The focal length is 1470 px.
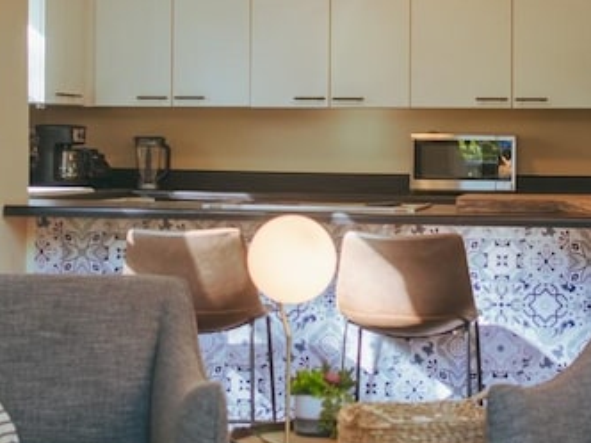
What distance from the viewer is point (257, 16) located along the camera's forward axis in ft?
24.5

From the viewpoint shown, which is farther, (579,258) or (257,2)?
(257,2)

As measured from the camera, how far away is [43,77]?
281 inches

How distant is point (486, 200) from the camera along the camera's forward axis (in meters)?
5.33

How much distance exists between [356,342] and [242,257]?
2.14 ft

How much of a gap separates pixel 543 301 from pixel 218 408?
2.18 metres

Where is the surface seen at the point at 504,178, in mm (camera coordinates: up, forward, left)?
(215, 7372, -1052)

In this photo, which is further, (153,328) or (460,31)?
(460,31)

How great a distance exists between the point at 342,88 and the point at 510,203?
2.31m

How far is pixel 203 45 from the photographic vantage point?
296 inches

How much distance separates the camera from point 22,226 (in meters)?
5.27

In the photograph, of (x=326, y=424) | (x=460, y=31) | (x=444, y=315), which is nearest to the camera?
(x=326, y=424)

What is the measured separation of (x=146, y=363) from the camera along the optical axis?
3.58m

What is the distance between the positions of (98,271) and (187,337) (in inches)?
71.5

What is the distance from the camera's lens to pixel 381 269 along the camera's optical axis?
4.66 metres

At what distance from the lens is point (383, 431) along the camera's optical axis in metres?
3.22

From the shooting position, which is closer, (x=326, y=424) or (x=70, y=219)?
(x=326, y=424)

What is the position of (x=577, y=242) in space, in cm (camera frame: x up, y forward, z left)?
(-7, 495, -95)

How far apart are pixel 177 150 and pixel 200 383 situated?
479 centimetres

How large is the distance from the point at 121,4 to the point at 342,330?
118 inches

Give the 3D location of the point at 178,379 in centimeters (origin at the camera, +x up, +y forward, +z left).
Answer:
(-36, 336, 26)

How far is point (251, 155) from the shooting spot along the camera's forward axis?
25.8ft

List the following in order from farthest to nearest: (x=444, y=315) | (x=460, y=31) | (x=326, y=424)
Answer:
(x=460, y=31), (x=444, y=315), (x=326, y=424)
